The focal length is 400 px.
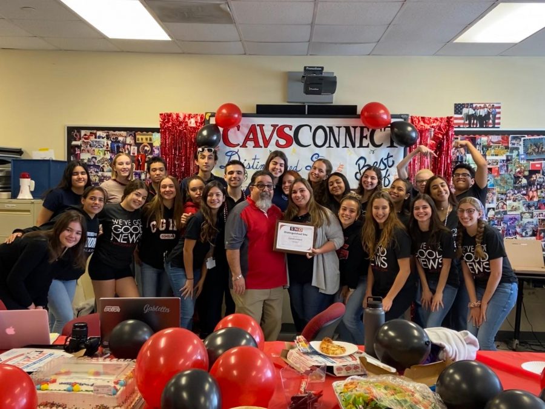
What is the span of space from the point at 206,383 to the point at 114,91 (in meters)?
4.58

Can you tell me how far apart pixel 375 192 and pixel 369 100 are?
78.8 inches

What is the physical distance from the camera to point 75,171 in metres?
3.48

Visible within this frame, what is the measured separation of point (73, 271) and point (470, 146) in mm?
3804

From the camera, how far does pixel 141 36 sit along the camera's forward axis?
172 inches

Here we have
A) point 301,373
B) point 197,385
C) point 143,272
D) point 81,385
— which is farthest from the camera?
point 143,272

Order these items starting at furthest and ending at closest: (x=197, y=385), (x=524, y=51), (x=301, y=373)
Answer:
(x=524, y=51)
(x=301, y=373)
(x=197, y=385)

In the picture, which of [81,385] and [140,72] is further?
[140,72]

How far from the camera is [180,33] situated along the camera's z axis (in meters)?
4.21

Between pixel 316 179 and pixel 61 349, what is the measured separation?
8.71 ft

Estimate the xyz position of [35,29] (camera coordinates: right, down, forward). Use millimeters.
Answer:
(-2478, -1829, 4215)

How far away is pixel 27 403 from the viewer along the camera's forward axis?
1.21 m

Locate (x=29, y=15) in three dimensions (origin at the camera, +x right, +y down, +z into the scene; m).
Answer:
(-2.32, -1.80, 3.84)

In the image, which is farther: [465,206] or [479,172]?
[479,172]

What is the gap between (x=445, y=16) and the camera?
12.1 feet

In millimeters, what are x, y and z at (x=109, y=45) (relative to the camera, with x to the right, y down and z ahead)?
(-1890, -1844, 4688)

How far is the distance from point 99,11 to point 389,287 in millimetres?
3576

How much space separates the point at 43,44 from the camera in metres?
4.70

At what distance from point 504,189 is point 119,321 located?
4712mm

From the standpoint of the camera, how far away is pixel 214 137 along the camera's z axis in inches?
178

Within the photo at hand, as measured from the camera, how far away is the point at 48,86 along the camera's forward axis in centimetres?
496

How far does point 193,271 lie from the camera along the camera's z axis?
358 cm

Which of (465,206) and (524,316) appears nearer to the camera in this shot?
(465,206)
